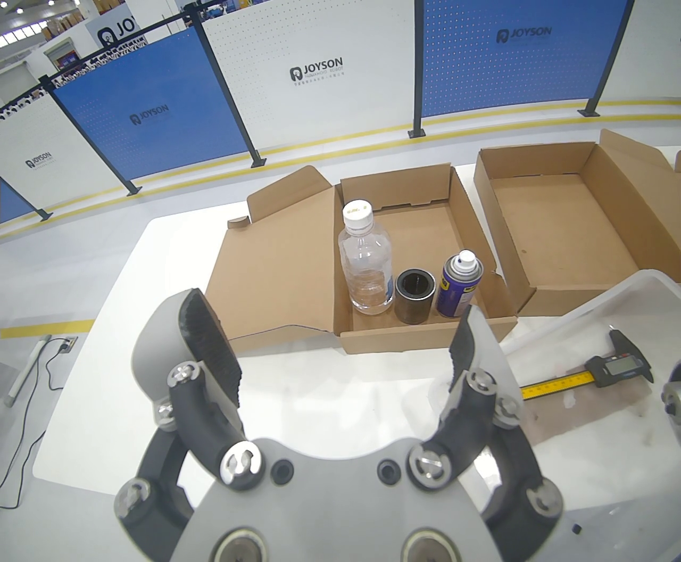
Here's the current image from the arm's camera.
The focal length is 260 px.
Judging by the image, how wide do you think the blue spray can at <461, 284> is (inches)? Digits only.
1.7
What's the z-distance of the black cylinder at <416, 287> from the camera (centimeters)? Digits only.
33.5
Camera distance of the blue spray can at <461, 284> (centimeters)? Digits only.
29.5
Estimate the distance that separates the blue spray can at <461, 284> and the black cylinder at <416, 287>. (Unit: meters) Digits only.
0.057
